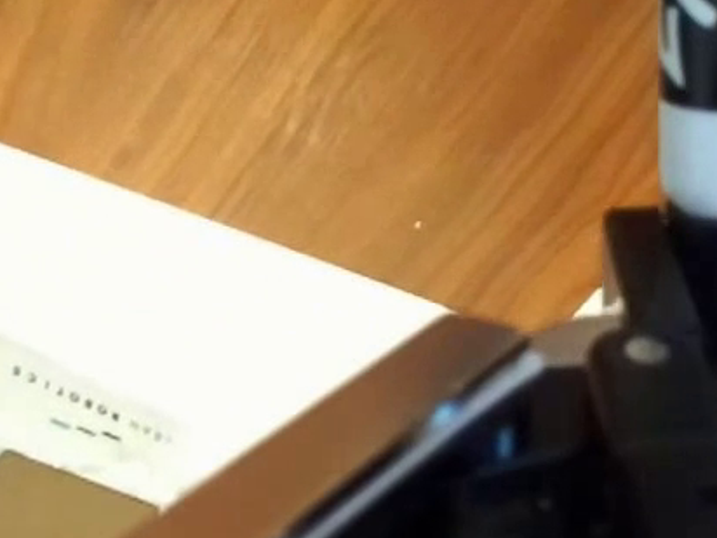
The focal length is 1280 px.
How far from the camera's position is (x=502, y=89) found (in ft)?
1.301

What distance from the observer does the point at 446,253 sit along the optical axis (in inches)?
17.79

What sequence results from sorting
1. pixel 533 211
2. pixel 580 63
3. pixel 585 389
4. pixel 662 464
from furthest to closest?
pixel 533 211 → pixel 580 63 → pixel 585 389 → pixel 662 464

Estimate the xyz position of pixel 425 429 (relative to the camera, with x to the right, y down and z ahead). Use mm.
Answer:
(6, 14, 113)

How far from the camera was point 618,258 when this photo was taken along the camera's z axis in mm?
152

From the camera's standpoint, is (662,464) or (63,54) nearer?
(662,464)

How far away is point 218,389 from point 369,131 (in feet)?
4.678

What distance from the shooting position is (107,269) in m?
1.637

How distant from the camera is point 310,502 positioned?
0.339 ft

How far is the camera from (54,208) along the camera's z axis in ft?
5.127

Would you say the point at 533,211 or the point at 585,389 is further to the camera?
the point at 533,211

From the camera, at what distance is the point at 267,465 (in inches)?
4.35

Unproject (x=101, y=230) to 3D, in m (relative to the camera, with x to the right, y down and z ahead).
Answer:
(-0.303, -0.049, 1.588)

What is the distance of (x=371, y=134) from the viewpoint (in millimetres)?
414

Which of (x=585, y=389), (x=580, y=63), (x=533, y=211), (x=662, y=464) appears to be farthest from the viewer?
(x=533, y=211)

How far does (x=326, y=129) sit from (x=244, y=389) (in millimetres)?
1421

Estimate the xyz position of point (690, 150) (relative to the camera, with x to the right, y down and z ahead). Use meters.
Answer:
(0.041, -0.014, 0.152)

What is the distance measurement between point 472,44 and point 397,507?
11.46 inches

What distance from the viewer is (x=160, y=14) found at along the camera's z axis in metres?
0.382

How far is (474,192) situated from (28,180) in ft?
3.868

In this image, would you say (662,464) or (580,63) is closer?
(662,464)

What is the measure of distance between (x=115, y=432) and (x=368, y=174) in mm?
1430

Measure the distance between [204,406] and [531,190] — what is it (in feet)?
4.777
